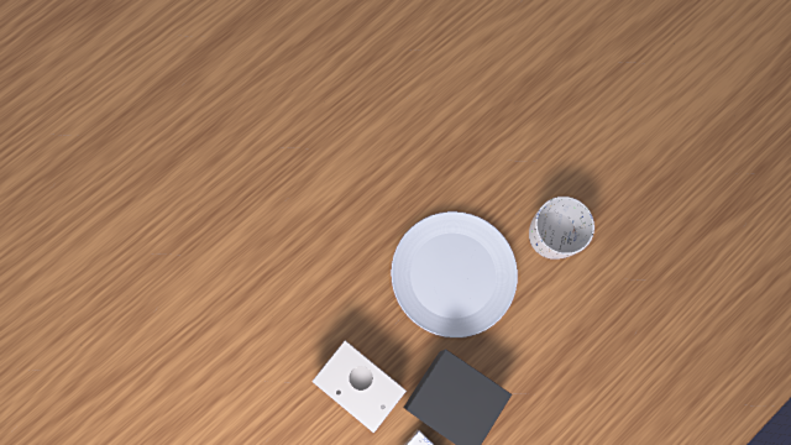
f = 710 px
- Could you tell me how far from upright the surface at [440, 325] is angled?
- ~61°
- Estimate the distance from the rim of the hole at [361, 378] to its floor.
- ~1.7 centimetres
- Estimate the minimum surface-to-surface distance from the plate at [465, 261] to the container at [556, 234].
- ~2.6 centimetres
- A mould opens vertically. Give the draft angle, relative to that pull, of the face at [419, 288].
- ~89°
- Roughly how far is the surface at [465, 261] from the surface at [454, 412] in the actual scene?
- ~18.4 centimetres
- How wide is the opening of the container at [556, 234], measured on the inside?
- ~6.2 centimetres
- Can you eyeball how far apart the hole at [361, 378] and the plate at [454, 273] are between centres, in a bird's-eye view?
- ~15.8 centimetres
